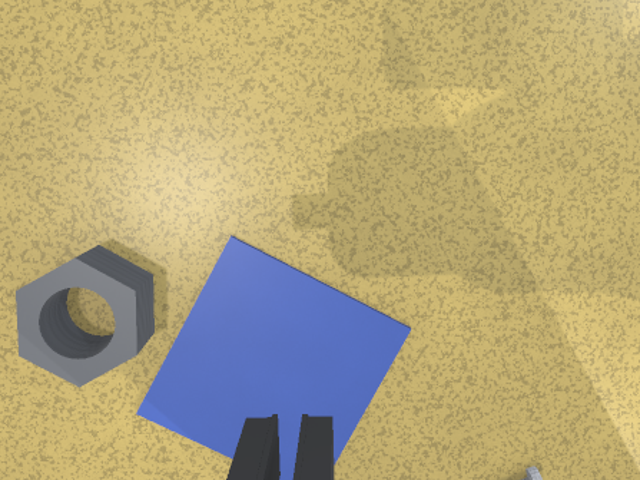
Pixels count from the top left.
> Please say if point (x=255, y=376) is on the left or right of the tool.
left
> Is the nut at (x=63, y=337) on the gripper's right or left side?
left
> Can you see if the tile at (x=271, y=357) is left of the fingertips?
yes
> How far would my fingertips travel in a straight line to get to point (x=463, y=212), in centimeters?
13.0 centimeters
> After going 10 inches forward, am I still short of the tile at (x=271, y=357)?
no
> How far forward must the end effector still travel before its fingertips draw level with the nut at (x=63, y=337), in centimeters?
9.6 centimeters
